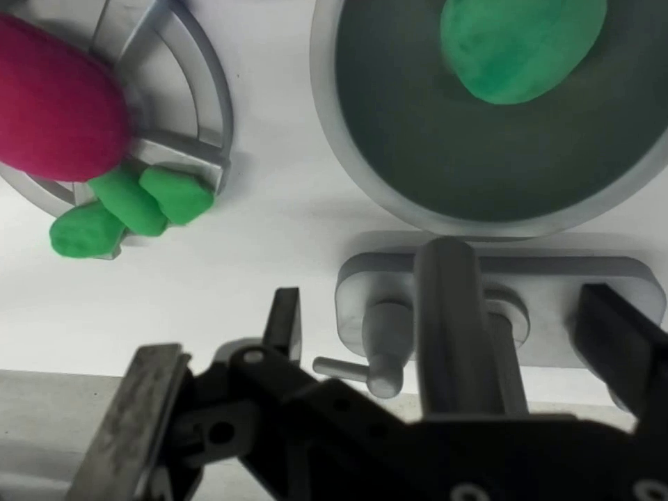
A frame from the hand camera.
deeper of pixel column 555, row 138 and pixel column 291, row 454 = pixel column 555, row 138
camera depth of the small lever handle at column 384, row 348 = 23.0 cm
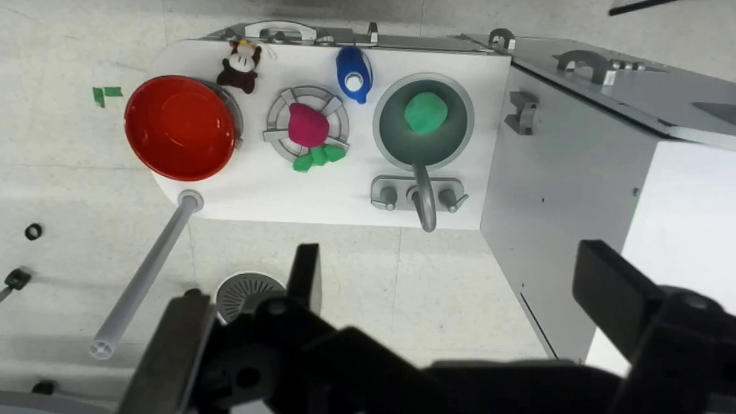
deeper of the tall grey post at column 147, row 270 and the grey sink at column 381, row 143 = the grey sink
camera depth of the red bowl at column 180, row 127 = 74.2 cm
